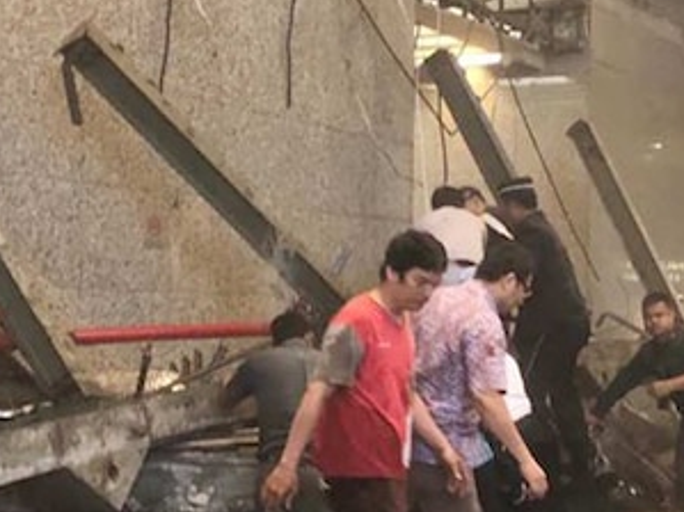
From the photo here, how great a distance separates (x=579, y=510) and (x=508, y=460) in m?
0.91

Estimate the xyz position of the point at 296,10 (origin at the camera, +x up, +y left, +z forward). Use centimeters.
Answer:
(148, 25, 828)

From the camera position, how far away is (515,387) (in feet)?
18.7

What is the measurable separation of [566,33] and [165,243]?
580 cm

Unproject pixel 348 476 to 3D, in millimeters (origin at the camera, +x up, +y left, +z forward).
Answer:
(-793, -28, 4818)

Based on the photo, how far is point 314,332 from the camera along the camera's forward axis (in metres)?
7.35

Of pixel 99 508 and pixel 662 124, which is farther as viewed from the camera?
pixel 662 124

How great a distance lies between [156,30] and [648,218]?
6906 mm

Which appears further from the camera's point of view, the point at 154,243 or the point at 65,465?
the point at 154,243

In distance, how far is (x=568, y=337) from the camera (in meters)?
6.66

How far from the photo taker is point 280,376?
6177 mm

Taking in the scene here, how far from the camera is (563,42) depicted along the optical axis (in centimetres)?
1210

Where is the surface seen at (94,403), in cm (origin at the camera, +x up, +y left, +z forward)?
(-60, 97, 560)

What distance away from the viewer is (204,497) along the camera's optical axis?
614 cm

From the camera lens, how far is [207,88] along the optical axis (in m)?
7.75

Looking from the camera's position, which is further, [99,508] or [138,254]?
[138,254]

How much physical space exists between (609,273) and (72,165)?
20.4ft

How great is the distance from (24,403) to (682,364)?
13.0 feet

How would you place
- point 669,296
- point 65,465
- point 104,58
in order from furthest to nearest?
point 669,296 → point 104,58 → point 65,465

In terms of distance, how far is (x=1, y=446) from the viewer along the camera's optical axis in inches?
204

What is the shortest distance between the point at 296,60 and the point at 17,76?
79.7 inches

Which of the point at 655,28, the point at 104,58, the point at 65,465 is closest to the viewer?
the point at 65,465

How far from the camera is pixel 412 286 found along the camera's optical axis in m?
4.82
